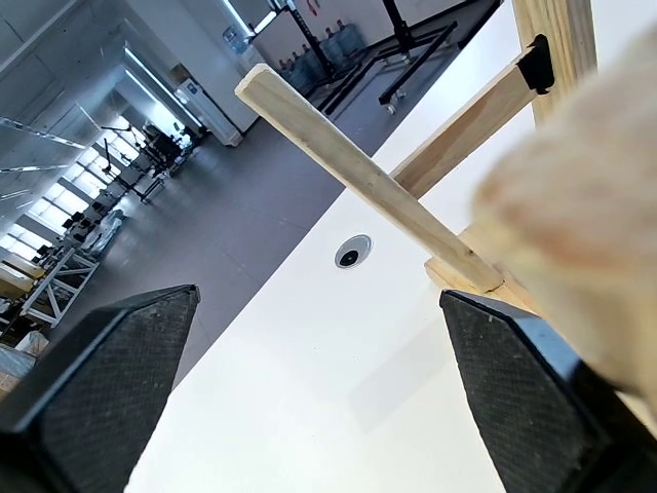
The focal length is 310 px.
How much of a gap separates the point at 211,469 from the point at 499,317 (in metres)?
0.34

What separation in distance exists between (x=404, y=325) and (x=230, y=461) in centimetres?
21.4

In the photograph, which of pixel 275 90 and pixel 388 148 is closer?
pixel 275 90

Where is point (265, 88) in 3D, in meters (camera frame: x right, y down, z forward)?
(-0.027, -0.078, 0.135)

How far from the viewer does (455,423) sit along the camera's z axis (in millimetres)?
207

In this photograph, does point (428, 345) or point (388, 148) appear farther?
point (388, 148)

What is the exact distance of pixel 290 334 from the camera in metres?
0.36

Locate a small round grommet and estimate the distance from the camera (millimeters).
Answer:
[354, 250], 392 millimeters

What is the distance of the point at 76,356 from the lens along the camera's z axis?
0.206 ft

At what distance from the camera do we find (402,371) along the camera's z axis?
0.25 m

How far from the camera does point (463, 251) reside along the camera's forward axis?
20.9cm

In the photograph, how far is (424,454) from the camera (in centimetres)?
20.7

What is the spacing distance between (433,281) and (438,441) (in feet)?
0.42

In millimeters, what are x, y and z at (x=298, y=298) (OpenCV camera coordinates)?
(-39, 38, 399)

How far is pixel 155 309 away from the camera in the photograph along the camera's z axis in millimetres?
80

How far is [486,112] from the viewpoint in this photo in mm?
176

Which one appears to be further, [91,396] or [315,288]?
[315,288]

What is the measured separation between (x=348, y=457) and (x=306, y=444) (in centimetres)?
4.4
